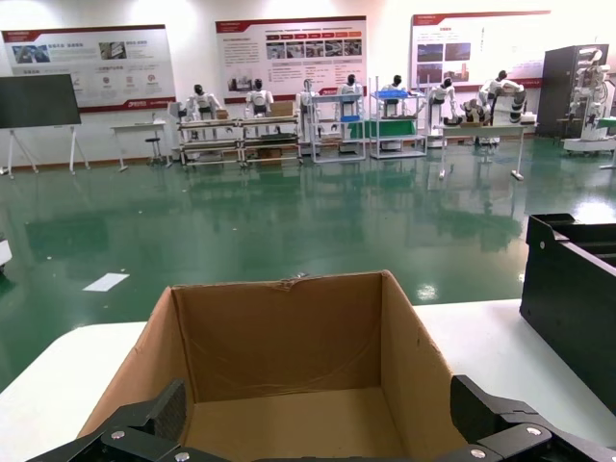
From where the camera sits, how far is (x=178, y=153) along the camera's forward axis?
21.699ft

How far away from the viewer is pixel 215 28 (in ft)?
20.62

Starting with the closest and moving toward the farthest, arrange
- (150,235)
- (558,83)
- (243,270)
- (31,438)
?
(31,438)
(243,270)
(150,235)
(558,83)

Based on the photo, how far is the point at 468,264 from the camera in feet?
8.58

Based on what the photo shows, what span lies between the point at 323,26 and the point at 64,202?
16.197 feet

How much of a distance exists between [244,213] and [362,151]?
10.370ft

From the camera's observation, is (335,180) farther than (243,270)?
Yes

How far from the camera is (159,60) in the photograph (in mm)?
6224

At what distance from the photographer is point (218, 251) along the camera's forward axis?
3108 mm

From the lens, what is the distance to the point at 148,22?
6053 millimetres

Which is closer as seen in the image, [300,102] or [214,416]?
[214,416]

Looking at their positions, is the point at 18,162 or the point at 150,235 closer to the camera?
the point at 150,235

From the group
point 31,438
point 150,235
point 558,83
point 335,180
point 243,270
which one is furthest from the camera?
point 558,83

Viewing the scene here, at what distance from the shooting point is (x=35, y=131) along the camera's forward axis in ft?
20.26

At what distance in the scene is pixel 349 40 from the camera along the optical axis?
6.60 m

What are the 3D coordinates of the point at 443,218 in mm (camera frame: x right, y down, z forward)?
(1286, -104, 3524)

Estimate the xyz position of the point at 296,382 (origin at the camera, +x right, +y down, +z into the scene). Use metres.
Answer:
(-0.010, 0.185, 0.454)

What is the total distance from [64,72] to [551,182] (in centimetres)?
727.5

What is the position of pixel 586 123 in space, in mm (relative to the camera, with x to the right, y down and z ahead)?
(3943, -1480, 5238)

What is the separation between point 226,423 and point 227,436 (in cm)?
1.8

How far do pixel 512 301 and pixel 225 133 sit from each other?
620.4 centimetres

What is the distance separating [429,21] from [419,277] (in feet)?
18.54

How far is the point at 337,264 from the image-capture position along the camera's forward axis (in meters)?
2.75
